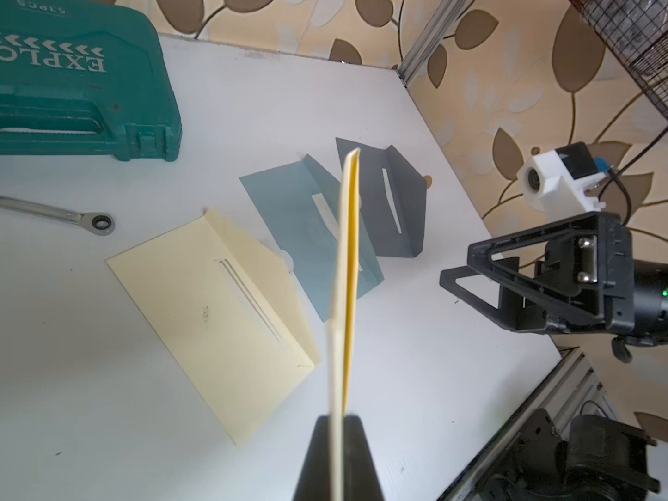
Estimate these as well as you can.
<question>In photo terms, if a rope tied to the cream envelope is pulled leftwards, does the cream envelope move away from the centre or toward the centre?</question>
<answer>away from the centre</answer>
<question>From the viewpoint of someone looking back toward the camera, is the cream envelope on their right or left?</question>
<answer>right</answer>
